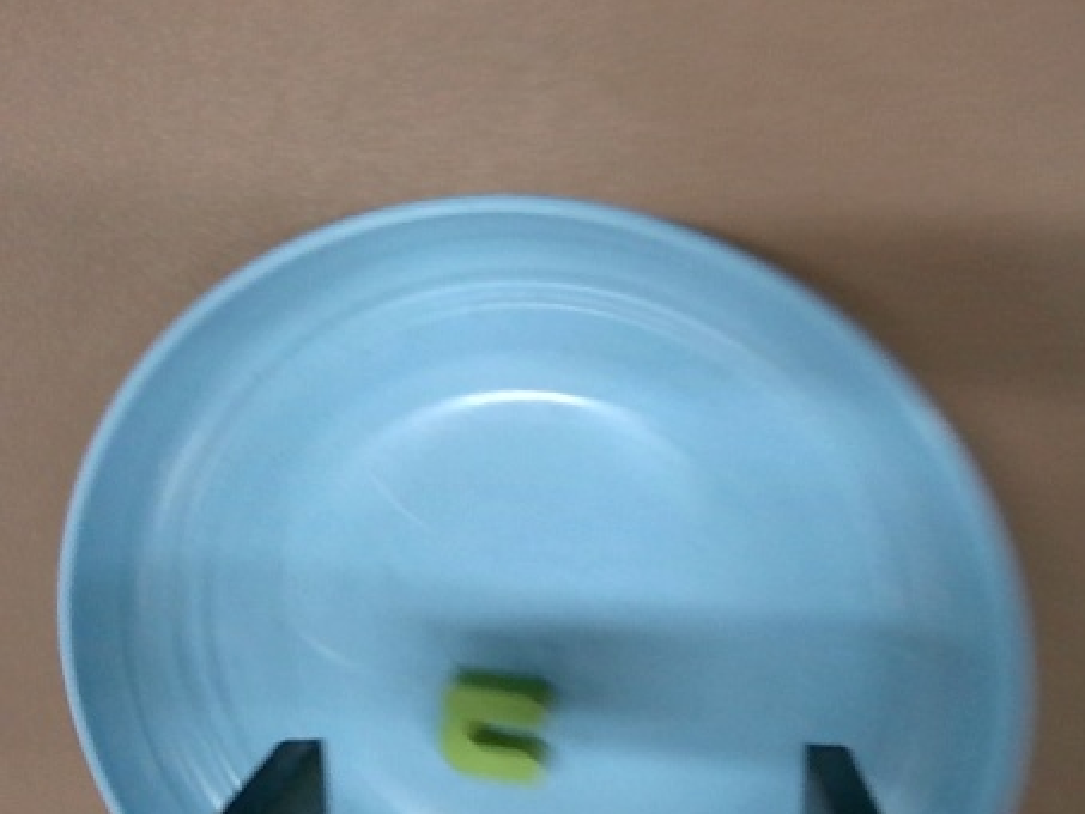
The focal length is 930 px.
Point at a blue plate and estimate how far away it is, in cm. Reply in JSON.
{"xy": [552, 444], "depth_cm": 19.8}
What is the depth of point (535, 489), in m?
0.201
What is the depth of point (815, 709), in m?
0.206
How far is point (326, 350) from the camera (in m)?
0.194
